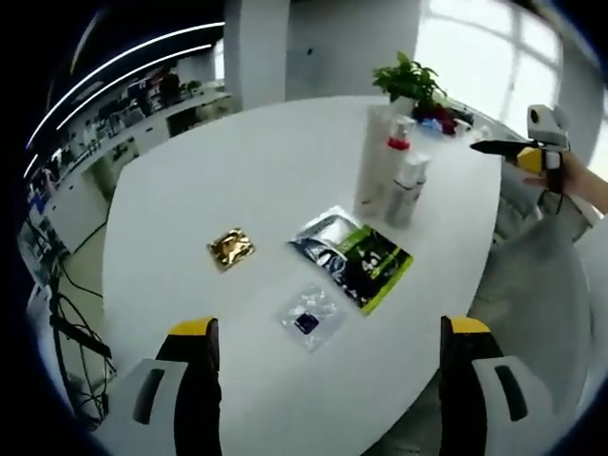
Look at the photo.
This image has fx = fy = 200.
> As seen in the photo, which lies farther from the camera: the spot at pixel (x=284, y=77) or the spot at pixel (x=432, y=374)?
spot at pixel (x=284, y=77)
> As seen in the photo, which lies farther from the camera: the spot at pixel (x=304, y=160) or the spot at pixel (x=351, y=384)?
spot at pixel (x=304, y=160)
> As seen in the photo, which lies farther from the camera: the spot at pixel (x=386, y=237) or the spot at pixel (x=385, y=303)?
spot at pixel (x=386, y=237)
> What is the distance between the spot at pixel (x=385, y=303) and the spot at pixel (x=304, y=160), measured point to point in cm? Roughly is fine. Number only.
38
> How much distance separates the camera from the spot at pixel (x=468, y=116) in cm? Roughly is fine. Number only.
104
